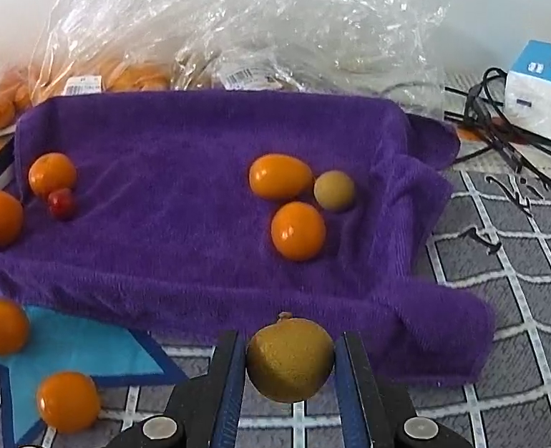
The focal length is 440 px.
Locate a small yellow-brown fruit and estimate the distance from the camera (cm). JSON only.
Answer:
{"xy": [290, 362], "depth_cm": 11.3}

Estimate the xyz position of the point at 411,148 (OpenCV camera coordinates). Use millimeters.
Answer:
(105, -58, 325)

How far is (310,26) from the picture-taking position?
400 mm

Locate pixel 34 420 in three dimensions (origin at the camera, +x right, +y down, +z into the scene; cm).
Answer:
(-13.0, 10.4, 19.4)

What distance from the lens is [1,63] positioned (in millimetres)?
445

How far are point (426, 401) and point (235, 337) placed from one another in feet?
0.428

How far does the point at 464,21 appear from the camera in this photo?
0.447 metres

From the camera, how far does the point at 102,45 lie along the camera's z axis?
428mm

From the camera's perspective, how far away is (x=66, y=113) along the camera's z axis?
1.260ft

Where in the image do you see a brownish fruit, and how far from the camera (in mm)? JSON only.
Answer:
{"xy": [333, 190], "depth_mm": 280}

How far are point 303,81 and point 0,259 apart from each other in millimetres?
280

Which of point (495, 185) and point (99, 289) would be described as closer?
point (99, 289)

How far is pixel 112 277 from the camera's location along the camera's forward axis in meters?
0.216

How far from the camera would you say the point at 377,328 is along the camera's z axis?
193mm

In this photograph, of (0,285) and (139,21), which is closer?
(0,285)

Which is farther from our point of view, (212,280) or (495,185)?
(495,185)

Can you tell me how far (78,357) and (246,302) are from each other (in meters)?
0.108

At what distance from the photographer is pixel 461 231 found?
0.272 metres

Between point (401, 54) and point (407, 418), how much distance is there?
0.397 meters

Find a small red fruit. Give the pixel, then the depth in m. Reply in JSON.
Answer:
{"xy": [61, 203], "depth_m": 0.292}
